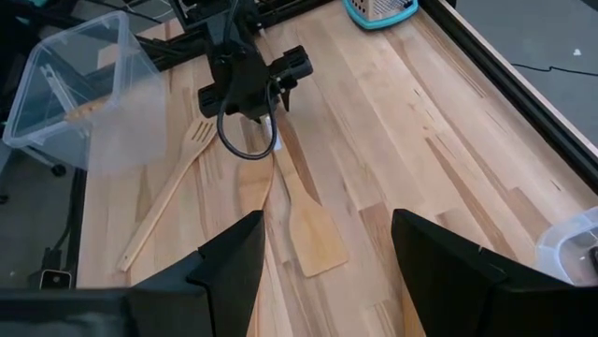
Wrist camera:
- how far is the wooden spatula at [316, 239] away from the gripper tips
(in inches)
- The wooden spatula at [316, 239] is 12.6 inches away.
